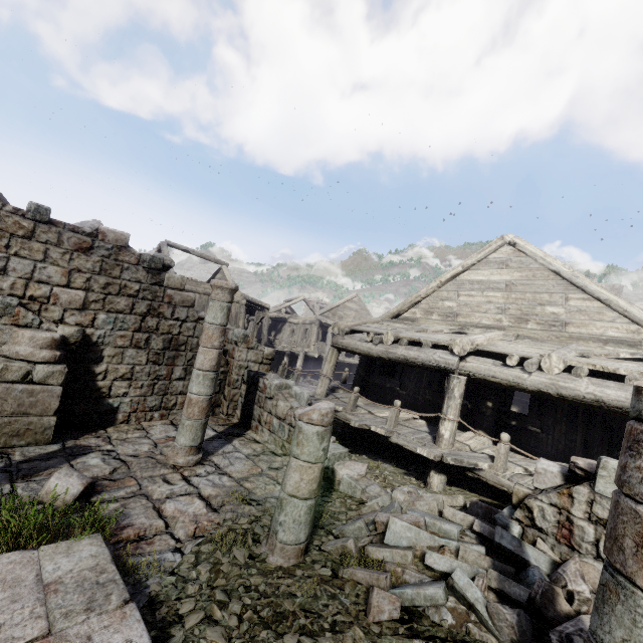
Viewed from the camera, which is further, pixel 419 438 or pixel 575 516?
pixel 419 438

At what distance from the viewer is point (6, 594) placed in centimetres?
289

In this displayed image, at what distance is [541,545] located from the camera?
4.43 m

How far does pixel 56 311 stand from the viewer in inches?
278

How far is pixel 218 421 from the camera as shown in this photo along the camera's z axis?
9688 mm

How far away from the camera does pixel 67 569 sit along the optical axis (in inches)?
130

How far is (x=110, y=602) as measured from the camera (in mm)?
3018

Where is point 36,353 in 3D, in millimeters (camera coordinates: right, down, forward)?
(-5544, 616, 6258)

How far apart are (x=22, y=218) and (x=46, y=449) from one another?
4.69m

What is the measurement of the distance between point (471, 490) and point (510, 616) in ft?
16.5

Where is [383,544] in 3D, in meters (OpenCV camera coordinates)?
(0.88, 3.19, 4.60)

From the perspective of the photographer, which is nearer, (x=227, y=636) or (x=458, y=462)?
(x=227, y=636)

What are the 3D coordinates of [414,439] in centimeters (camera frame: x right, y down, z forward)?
(234, 298, 811)

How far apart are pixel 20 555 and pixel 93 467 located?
2.89m

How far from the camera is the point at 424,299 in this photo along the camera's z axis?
38.8 ft

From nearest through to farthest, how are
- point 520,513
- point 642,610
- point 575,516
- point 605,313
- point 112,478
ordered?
point 642,610 < point 575,516 < point 520,513 < point 112,478 < point 605,313

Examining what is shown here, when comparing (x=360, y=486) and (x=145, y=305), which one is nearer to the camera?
(x=360, y=486)

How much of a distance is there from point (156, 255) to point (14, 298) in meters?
2.93

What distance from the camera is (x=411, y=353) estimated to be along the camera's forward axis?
350 inches

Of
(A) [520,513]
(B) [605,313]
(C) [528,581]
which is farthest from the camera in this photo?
(B) [605,313]

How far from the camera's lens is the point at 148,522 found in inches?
188

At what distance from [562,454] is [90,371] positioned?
11.6m

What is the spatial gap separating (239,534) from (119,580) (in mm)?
1647
